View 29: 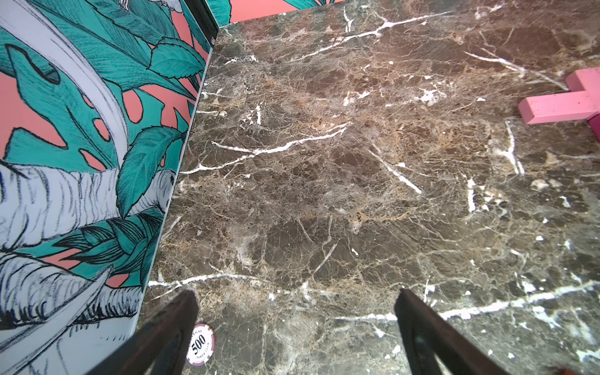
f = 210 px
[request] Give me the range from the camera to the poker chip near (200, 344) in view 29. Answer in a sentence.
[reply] The scene depth at the poker chip near (200, 344) in view 29 is 254 mm.
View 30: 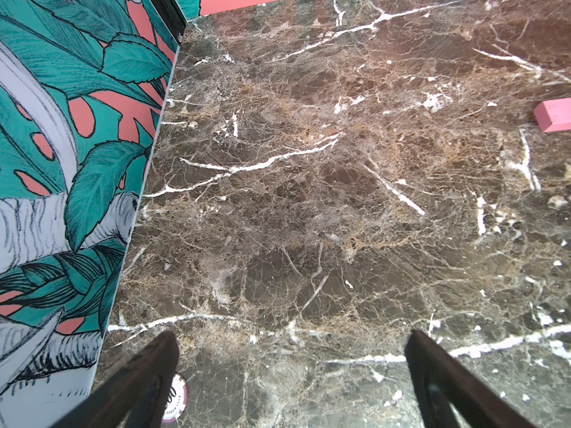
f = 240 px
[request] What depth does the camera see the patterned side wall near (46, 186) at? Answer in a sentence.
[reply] The estimated depth of the patterned side wall near (46, 186) from the camera is 276 mm.
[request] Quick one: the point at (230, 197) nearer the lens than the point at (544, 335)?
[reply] No.
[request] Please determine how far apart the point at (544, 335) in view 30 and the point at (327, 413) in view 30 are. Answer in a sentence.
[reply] In the real scene, the point at (544, 335) in view 30 and the point at (327, 413) in view 30 are separated by 200 mm, point to point.
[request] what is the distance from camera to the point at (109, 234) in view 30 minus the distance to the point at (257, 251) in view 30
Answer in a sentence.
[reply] Along the optical axis, the point at (109, 234) in view 30 is offset behind the point at (257, 251) in view 30 by 67 mm.
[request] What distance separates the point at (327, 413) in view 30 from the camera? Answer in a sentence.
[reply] From where the picture was taken, the point at (327, 413) in view 30 is about 222 mm away.
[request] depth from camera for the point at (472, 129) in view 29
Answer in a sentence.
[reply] The distance from the camera to the point at (472, 129) in view 29 is 277 mm.
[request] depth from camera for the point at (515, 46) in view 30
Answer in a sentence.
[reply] The point at (515, 46) in view 30 sits 293 mm from the camera.
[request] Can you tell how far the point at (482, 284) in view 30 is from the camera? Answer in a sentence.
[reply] The camera sees the point at (482, 284) in view 30 at a depth of 226 mm.
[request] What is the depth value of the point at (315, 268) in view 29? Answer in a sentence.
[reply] The depth of the point at (315, 268) in view 29 is 258 mm.
